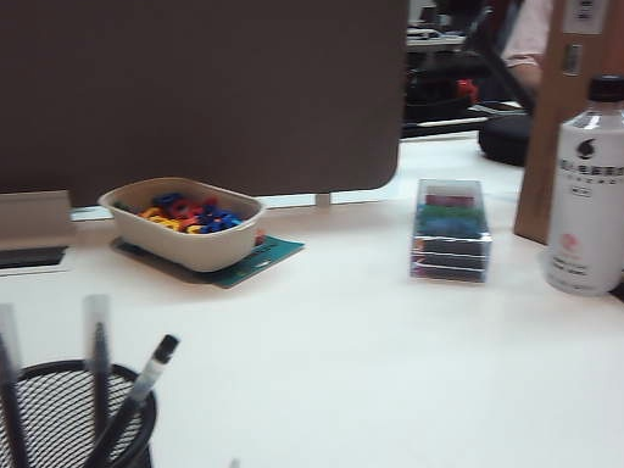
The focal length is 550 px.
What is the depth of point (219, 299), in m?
0.523
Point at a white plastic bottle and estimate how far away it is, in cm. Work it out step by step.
Pixel: (592, 191)
Opposite edges: (576, 294), (613, 75)
Apparent span = sqrt((613 - 576)^2 + (294 - 75)^2) = 222 px
Real span ≈ 19.0 cm
Depth = focal length * real span / apparent span = 550 * 19.0 / 222 = 47.1 cm
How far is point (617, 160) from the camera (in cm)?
45.6
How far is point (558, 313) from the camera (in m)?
0.488
